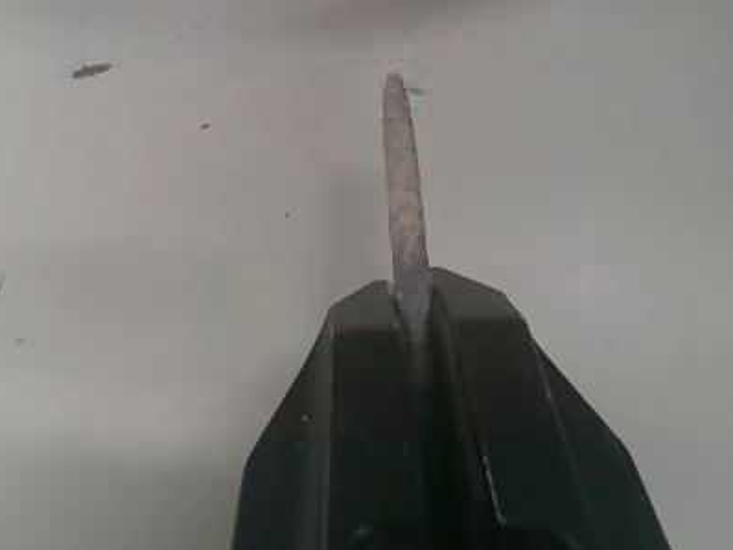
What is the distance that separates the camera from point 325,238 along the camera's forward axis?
119 mm

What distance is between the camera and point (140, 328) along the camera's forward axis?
0.113 metres

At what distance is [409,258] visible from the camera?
0.310 ft

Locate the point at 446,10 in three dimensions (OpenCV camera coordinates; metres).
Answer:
(0.017, -0.056, 0.150)

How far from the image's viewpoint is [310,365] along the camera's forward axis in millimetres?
77

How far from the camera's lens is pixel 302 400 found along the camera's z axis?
2.86 inches

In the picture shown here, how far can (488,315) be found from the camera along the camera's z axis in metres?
0.077

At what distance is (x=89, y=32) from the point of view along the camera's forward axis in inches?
5.77

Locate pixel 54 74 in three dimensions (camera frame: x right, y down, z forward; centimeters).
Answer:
(-6.2, -4.0, 14.1)

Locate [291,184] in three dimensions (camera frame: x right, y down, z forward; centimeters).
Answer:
(-1.3, -1.6, 12.4)

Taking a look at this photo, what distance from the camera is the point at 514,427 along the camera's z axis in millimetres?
65

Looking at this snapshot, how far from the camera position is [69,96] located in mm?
138
